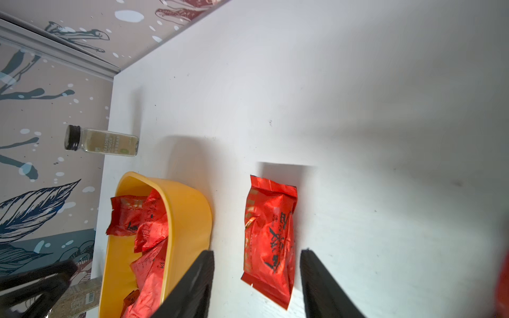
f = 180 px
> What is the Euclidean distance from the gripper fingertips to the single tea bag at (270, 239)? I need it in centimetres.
~7.2 centimetres
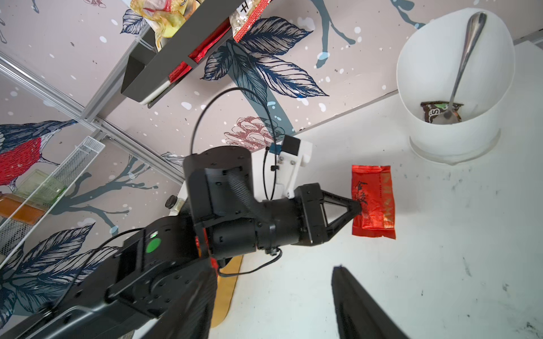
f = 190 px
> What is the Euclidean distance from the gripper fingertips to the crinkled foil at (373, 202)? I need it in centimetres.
~22.6 centimetres
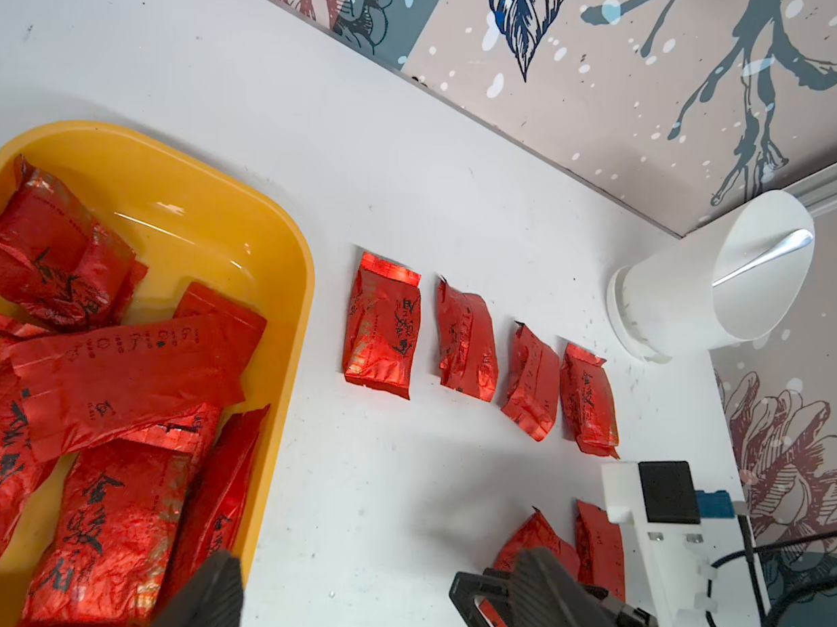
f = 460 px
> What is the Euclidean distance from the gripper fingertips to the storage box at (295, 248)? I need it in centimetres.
~21.9 centimetres
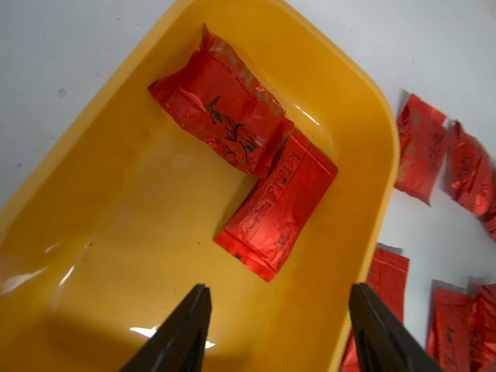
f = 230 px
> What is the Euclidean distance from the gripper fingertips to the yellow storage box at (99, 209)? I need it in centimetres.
~12.5 centimetres
